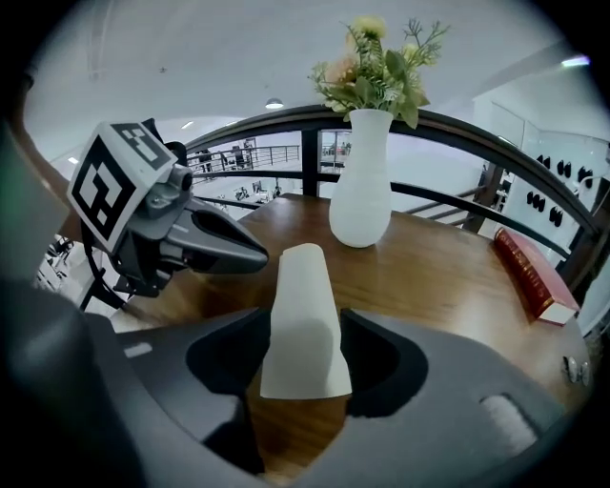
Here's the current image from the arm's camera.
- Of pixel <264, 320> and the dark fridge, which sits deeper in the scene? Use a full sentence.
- I can't answer that: there isn't a dark fridge in the photo.
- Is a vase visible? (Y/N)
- Y
